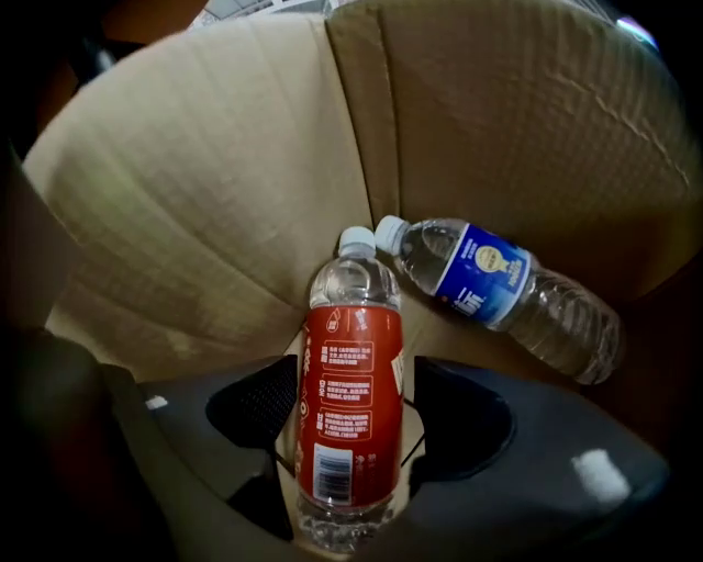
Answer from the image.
the blue-labelled bottle seen at <500, 279> distance from viewpoint - 7.8 cm
depth to pixel <304, 166> - 8.6 cm
pixel <381, 182> distance to camera - 12.1 cm
pixel <292, 213> range from camera - 9.7 cm
distance from camera to pixel <272, 181> - 7.8 cm
